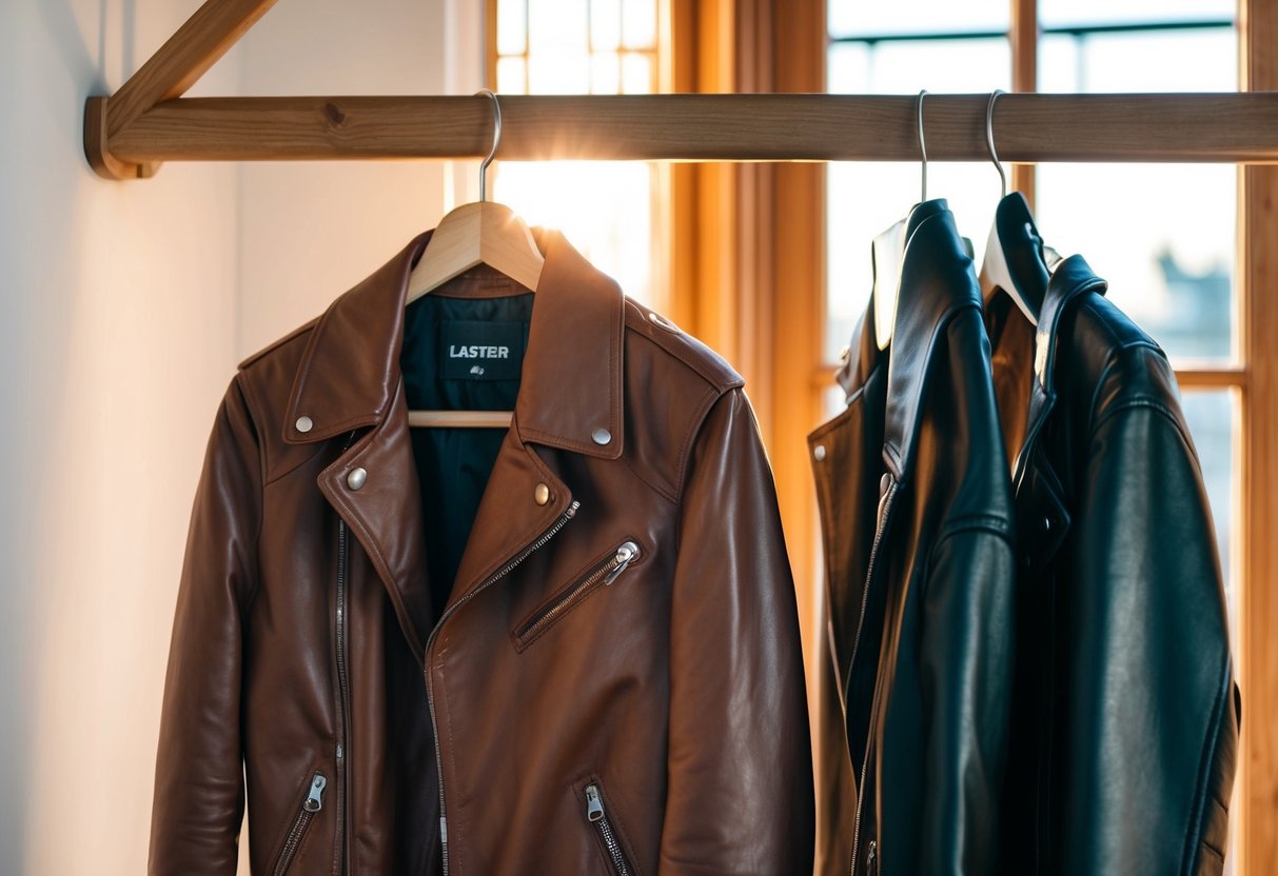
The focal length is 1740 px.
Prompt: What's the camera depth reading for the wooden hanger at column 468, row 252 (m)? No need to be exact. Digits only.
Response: 1.3

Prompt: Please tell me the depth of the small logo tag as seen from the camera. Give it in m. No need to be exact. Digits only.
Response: 1.3

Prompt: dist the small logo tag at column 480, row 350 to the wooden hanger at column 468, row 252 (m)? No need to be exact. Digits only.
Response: 0.1

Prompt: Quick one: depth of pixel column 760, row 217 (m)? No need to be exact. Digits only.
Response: 1.8

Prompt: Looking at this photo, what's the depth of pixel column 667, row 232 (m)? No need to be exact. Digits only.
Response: 1.7

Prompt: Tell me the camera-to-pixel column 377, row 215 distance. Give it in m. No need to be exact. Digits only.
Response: 1.6

